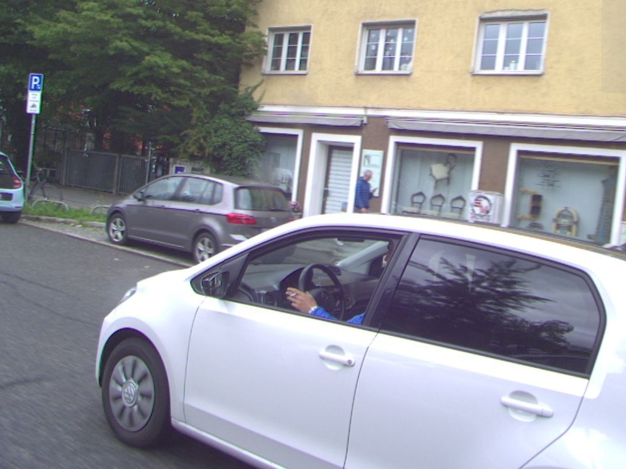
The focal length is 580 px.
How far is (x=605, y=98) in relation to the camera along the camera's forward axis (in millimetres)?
12032

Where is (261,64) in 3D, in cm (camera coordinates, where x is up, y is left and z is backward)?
(516, 156, -1829)

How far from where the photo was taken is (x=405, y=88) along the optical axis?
49.7 ft

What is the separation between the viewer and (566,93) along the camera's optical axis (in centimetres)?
1256

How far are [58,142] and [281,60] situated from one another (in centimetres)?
2873

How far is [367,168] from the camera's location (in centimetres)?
1583

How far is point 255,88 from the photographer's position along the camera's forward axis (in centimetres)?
1840

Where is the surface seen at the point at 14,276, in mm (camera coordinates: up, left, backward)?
(-497, 3698, -7876)

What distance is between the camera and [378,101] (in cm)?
1564

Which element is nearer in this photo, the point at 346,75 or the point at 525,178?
the point at 525,178

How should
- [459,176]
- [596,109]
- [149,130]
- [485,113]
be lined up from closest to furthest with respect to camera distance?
1. [596,109]
2. [485,113]
3. [459,176]
4. [149,130]

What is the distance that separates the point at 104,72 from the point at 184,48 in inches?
103

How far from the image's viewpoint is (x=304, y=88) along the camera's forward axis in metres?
17.3

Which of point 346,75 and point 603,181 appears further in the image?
point 346,75

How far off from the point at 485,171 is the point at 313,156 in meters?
5.34

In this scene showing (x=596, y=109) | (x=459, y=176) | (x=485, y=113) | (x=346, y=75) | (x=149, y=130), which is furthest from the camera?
(x=149, y=130)

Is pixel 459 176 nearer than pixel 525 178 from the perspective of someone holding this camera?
No

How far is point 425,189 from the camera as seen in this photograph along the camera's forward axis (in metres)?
15.7

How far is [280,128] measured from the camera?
58.3 feet

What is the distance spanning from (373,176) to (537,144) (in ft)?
14.9

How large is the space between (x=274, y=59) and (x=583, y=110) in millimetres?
9850

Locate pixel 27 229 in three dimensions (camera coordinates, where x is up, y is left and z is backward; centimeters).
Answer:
(13, 600, -1325)

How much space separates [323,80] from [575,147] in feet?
24.7
